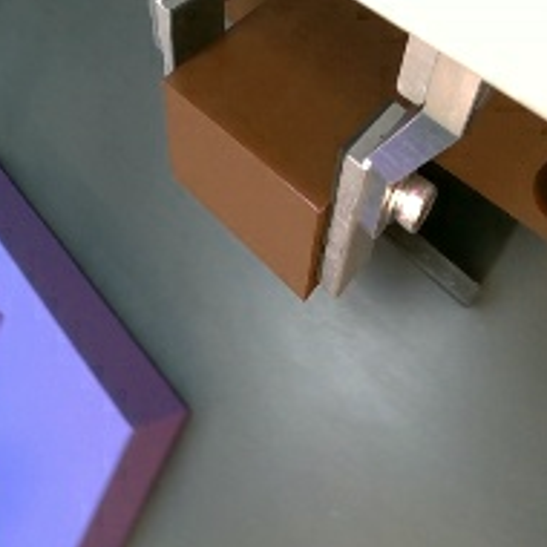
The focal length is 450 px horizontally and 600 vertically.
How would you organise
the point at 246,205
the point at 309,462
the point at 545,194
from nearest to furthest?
the point at 246,205
the point at 545,194
the point at 309,462

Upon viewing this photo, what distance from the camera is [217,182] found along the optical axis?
147mm

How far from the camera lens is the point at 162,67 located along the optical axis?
27.4 cm

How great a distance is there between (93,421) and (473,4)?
0.204 m

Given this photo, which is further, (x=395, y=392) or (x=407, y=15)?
(x=395, y=392)

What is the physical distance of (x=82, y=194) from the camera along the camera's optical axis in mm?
292

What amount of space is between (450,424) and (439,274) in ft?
0.221

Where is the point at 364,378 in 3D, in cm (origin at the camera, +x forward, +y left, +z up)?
(22.1, -4.3, -3.8)

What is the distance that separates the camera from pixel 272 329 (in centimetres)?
23.9

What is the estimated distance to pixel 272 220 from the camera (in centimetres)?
13.6

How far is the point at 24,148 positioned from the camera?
0.315 m

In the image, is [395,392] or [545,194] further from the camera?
[395,392]

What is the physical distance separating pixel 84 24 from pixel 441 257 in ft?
0.864

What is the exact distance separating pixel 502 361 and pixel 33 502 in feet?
0.765

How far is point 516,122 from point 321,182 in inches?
3.01

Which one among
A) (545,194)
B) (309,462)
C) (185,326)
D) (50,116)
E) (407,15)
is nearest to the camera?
(407,15)

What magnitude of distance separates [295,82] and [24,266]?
17.9 centimetres

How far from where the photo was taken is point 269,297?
0.788ft

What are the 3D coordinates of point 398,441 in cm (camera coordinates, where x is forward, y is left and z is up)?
(21.3, -5.7, -5.8)

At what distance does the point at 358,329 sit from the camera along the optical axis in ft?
0.731

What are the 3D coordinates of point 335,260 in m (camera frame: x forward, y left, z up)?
(0.131, -0.017, 0.003)

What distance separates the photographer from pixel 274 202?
0.132 m

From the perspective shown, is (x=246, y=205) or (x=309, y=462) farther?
(x=309, y=462)
